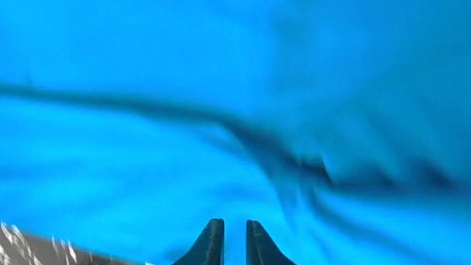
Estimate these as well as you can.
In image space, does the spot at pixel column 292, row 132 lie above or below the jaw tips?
above
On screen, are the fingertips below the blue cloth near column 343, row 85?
yes
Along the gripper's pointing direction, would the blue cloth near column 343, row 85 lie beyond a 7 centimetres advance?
no
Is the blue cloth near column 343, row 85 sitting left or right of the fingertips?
right
